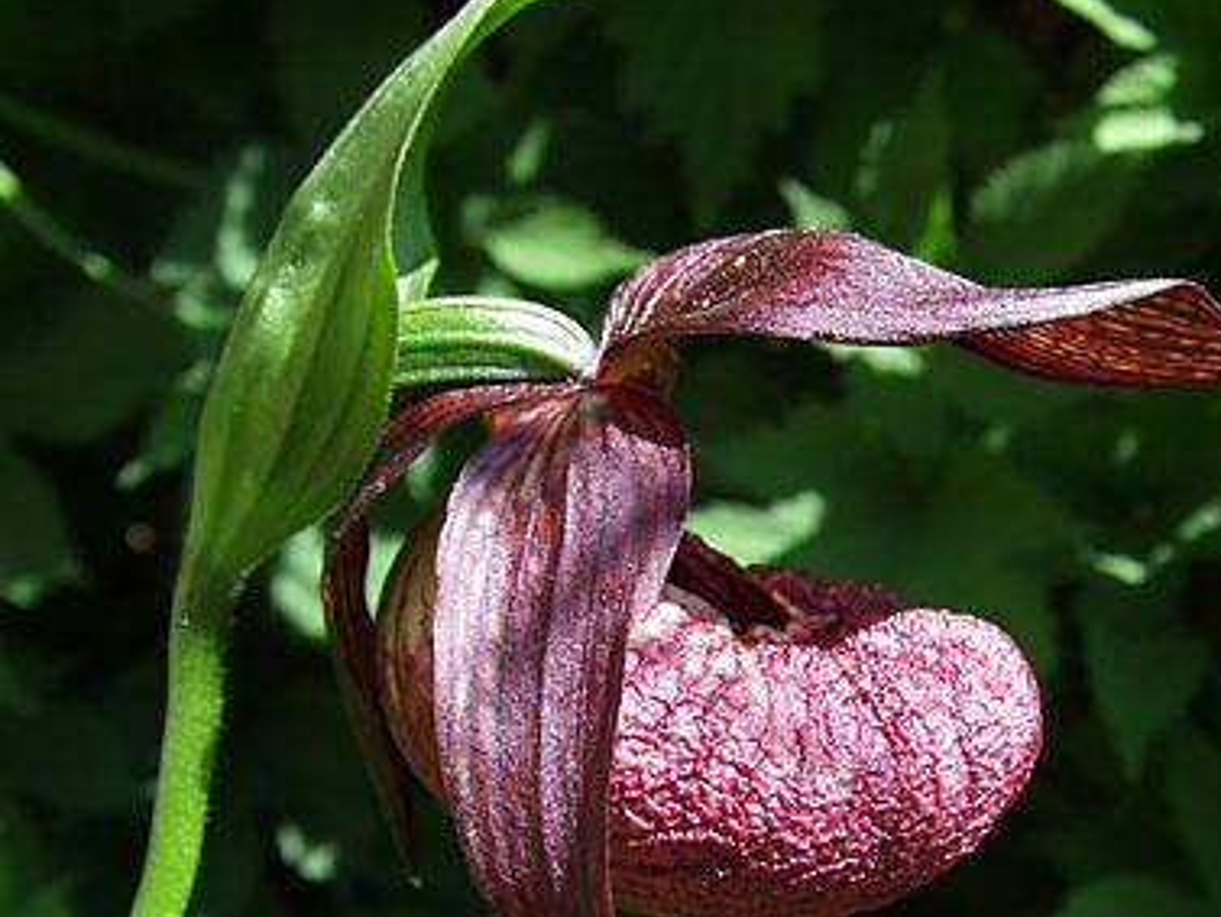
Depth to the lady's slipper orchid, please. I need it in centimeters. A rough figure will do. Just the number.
30
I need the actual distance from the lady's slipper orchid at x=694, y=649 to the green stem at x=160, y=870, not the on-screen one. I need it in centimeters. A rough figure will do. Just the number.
5
